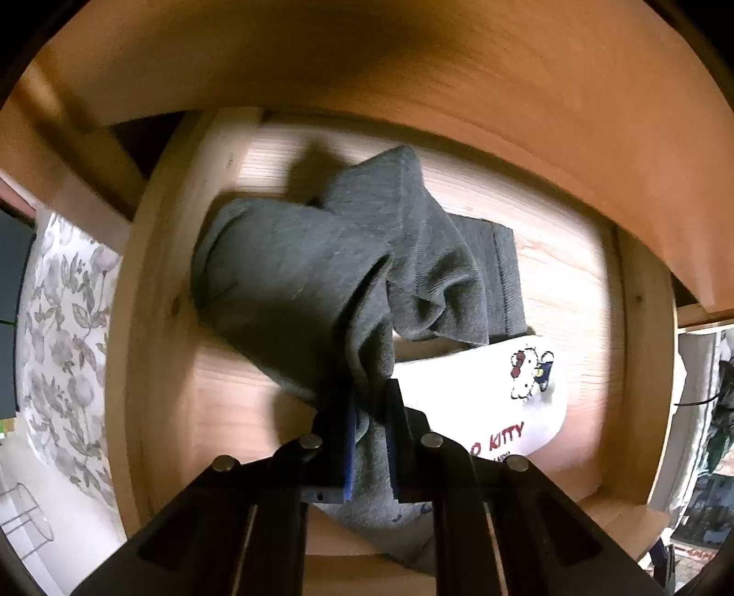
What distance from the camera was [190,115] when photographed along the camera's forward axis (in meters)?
0.072

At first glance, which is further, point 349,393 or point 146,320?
point 349,393

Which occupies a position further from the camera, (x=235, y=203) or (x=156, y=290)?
(x=235, y=203)

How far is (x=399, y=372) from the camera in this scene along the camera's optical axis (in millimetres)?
132

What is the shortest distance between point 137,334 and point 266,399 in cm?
7.2

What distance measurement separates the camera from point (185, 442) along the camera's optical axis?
104mm

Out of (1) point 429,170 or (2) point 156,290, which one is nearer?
(2) point 156,290

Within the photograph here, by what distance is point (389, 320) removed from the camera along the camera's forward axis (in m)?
0.121

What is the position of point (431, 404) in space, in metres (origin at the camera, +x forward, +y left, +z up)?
(0.134, -0.033, -0.045)

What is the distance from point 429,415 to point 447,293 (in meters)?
0.062

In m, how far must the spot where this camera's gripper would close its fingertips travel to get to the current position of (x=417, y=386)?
0.026

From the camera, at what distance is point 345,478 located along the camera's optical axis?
67mm

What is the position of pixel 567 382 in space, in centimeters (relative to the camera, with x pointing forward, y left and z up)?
(16.5, -14.8, -5.0)

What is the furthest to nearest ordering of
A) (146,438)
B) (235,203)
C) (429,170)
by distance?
(429,170)
(235,203)
(146,438)

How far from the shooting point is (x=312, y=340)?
4.57 inches

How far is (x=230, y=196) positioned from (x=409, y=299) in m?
0.110

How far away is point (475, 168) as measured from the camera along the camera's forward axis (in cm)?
16.7

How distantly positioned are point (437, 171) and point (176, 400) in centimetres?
19.3

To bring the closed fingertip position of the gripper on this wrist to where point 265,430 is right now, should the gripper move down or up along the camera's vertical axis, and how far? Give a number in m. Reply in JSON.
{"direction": "down", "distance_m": 0.023}

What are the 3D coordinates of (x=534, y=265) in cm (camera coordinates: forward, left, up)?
(16.9, -11.7, 3.4)

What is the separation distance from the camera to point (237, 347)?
118mm

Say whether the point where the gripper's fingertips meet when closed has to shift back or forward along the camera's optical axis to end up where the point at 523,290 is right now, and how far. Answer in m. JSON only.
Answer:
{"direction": "forward", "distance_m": 0.033}

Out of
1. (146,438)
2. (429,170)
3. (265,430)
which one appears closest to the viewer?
(146,438)

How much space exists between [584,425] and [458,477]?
194 mm

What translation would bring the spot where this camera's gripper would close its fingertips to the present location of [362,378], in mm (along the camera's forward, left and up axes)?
(-15, 1, 8)

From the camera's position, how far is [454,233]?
0.133m

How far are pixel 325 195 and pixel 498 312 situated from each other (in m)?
0.117
